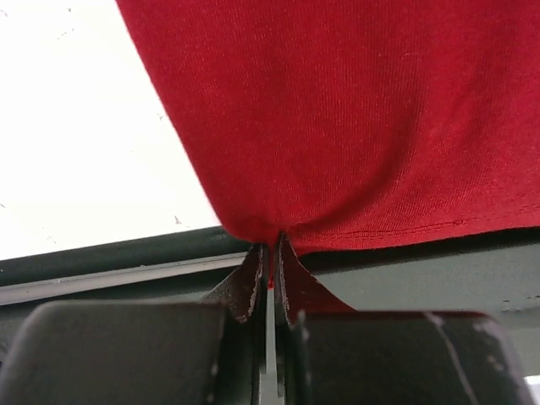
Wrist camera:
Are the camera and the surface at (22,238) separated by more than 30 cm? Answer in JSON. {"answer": false}
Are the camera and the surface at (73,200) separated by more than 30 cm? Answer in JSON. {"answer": false}
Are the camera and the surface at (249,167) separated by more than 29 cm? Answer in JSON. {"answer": false}
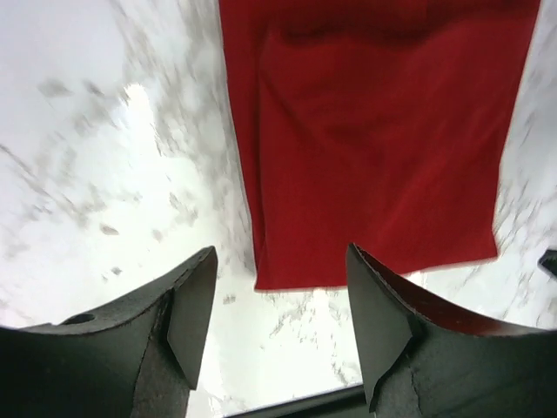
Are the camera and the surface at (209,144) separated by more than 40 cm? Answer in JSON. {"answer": false}
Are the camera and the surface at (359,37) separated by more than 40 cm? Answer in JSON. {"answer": false}
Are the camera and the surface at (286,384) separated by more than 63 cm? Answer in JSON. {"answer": false}
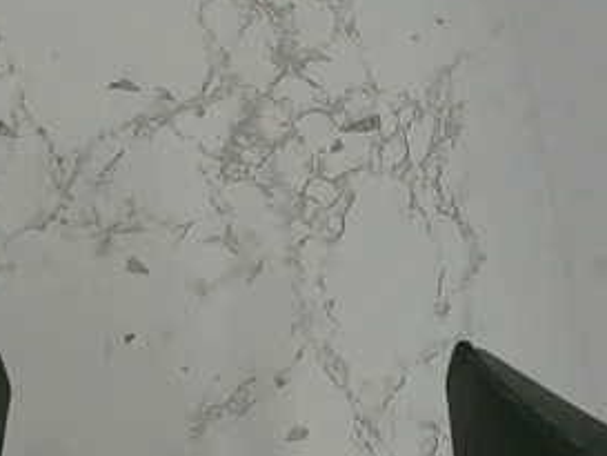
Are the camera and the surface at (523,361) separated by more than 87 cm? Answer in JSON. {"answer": false}
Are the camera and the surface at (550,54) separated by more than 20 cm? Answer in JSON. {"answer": true}
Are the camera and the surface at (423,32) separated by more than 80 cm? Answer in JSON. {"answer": false}
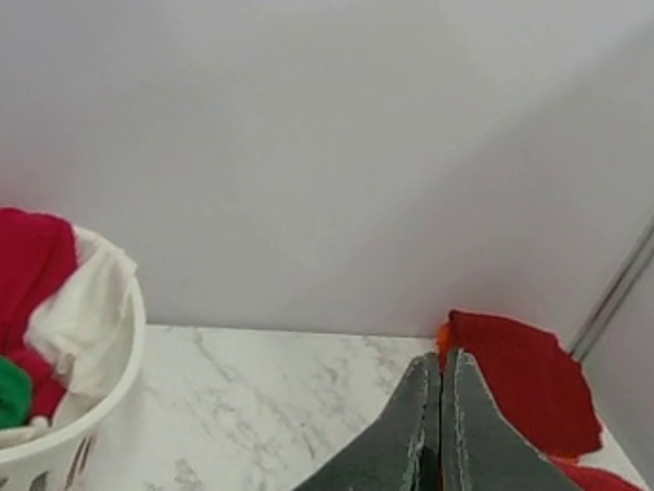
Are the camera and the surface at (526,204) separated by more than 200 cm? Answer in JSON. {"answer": false}
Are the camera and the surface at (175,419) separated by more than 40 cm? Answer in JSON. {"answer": true}
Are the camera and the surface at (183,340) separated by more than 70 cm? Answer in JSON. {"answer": true}
